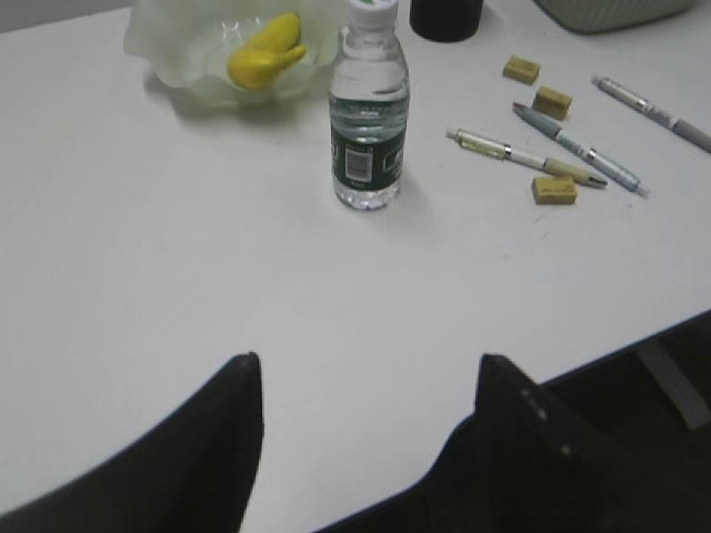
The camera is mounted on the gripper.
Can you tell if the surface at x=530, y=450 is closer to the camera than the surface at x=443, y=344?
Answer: yes
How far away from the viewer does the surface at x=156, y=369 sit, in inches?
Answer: 14.8
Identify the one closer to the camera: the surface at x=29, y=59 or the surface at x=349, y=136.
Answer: surface at x=349, y=136
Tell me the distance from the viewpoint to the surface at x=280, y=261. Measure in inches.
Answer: 16.9
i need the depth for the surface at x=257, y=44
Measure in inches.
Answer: 20.6
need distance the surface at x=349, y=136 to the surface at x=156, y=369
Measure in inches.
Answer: 8.3
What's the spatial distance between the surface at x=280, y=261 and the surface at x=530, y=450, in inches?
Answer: 13.9
